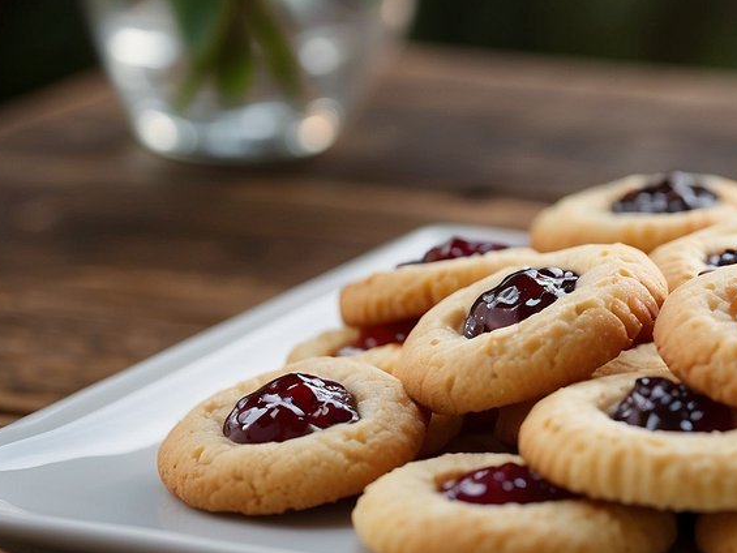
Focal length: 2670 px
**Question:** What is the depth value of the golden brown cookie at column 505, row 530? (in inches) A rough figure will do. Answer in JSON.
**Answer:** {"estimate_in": 20}

